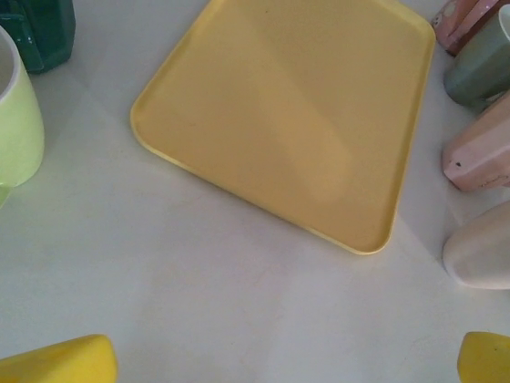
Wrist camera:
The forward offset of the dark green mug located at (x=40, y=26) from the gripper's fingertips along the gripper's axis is 222 mm.
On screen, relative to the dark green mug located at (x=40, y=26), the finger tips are lower.
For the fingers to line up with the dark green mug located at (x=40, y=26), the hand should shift 178 mm to the left.
